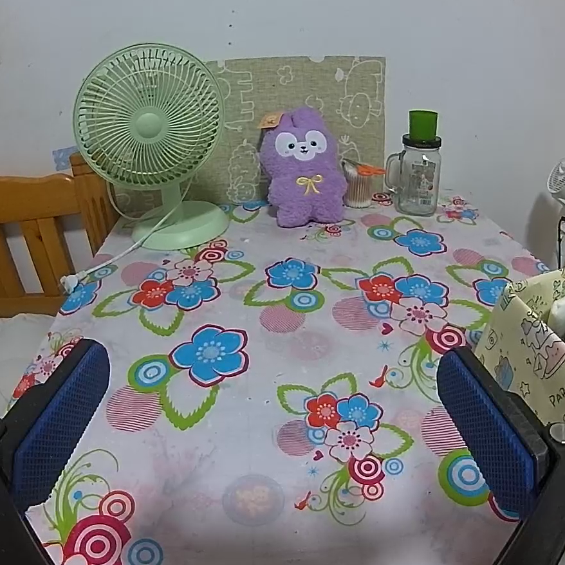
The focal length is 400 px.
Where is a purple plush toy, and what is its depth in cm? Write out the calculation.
Position in the image: (304, 166)
Endpoints: (269, 175), (337, 161)
Apparent size = sqrt((337 - 269)**2 + (175 - 161)**2) = 69 px
True size ~ 12.4 cm
Depth = focal length * true size / apparent size = 400 * 12.4 / 69 = 71.9 cm
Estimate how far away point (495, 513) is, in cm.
20.3
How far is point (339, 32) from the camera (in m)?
0.683
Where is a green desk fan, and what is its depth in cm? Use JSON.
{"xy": [150, 132], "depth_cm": 50.4}
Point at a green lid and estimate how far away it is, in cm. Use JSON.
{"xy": [423, 124], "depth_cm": 63.3}
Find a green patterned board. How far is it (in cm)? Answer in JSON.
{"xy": [331, 89], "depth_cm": 73.0}
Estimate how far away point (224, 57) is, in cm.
68.9
